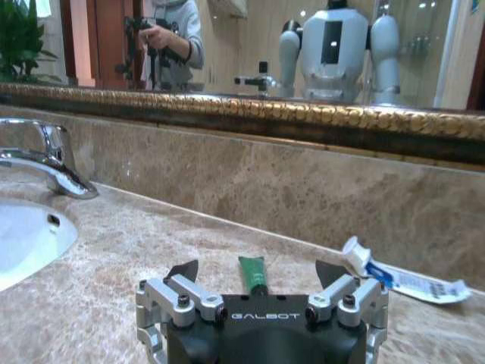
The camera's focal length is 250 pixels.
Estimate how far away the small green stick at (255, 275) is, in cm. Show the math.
True size: about 3.2 cm
Edges: (242, 277), (266, 274)
Size in the image = sqrt((266 - 242)^2 + (277 - 274)^2) = 24 px
Distance = focal length * true size / size in the image = 250 * 3.2 / 24 = 33.3 cm
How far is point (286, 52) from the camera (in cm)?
123.2
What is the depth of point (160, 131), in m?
0.52
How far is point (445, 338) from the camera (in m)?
0.27
